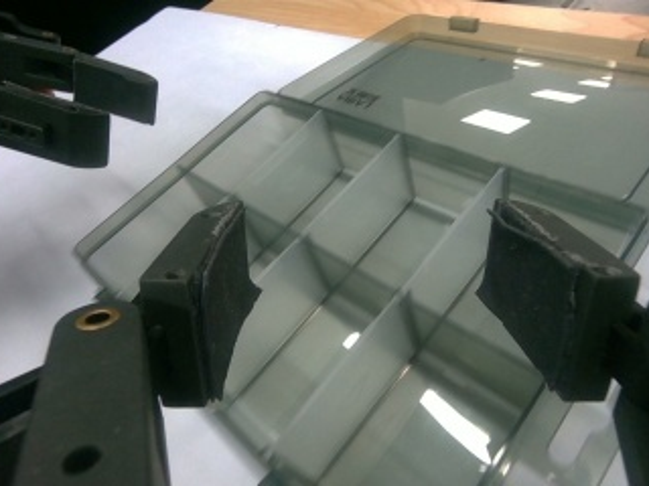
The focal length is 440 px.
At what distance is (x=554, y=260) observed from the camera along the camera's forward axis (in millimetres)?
77

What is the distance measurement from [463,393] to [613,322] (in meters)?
0.095

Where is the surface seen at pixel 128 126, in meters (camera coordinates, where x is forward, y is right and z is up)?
(0.360, -0.158, 0.094)

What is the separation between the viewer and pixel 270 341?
0.182 meters

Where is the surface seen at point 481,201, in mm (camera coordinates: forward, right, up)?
(159, 57, 15)

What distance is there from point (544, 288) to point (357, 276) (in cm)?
8.6

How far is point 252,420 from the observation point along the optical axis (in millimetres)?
175

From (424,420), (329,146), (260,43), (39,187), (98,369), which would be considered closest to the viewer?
(98,369)

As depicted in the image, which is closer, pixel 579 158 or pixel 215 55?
pixel 579 158

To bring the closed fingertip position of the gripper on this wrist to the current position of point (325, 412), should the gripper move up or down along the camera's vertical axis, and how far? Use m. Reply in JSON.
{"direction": "down", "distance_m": 0.046}

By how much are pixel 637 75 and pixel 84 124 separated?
0.294 m

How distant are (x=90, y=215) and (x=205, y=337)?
26.4cm

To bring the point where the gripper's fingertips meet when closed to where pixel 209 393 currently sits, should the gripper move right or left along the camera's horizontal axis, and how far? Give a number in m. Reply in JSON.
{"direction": "left", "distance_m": 0.032}

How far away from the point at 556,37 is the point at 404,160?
0.191 meters

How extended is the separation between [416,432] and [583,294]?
0.102 meters

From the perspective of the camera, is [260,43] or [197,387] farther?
[260,43]

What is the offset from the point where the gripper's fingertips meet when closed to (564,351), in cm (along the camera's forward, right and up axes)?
(-3.7, 3.0, -1.3)

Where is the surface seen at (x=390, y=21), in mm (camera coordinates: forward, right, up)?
(382, 58, 194)

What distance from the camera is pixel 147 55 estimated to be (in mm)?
442

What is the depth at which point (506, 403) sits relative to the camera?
0.150 metres

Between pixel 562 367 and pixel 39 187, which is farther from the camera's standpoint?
pixel 39 187

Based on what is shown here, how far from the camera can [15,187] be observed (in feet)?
1.167

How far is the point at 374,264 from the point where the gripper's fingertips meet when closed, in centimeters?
9.1

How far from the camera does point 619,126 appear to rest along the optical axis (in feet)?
0.683

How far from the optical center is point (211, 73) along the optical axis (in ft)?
1.226

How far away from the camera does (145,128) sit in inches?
13.81

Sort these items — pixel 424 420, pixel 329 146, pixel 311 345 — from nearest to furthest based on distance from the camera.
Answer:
pixel 424 420 < pixel 311 345 < pixel 329 146
